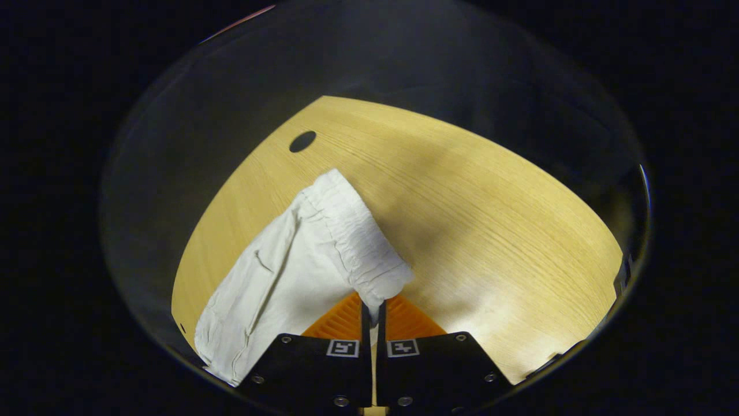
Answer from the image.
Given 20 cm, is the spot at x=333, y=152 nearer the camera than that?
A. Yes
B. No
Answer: B
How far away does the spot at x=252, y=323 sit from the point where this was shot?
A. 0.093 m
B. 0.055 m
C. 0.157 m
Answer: C
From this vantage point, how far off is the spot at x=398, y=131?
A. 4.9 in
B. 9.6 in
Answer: B
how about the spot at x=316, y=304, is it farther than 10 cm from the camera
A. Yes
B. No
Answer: A
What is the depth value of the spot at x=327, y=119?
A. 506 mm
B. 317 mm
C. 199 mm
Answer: B
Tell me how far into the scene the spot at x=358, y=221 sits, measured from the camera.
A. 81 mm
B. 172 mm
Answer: B
